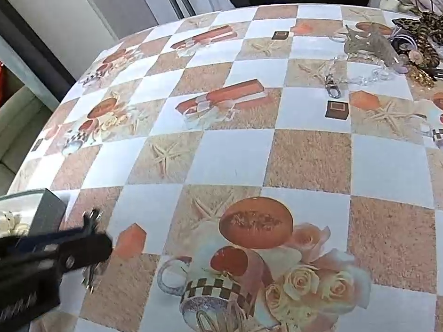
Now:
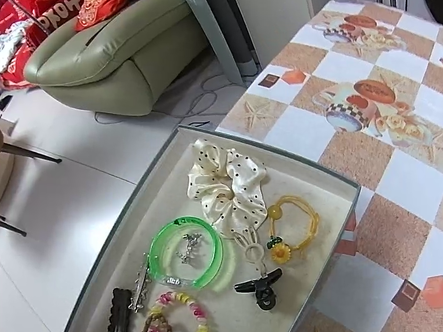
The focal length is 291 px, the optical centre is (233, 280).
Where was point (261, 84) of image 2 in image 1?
[32, 150]
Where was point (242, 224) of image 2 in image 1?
hidden
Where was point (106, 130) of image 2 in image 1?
hidden
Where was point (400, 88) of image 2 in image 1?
[123, 93]
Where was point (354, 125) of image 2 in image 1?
[77, 146]
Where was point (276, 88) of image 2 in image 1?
[39, 148]
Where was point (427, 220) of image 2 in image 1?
[119, 184]
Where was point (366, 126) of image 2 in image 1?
[85, 141]
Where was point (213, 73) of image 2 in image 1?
hidden
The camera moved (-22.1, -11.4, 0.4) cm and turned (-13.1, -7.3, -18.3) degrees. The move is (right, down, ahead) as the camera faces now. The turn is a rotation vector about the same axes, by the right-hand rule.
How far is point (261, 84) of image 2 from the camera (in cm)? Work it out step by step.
In image 1: (32, 150)
Lens distortion: too large to triangulate
Depth by eye ≈ 31.0 cm
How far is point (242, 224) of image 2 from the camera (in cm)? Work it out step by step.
In image 1: hidden, so can't triangulate
Depth by eye ≈ 27.1 cm
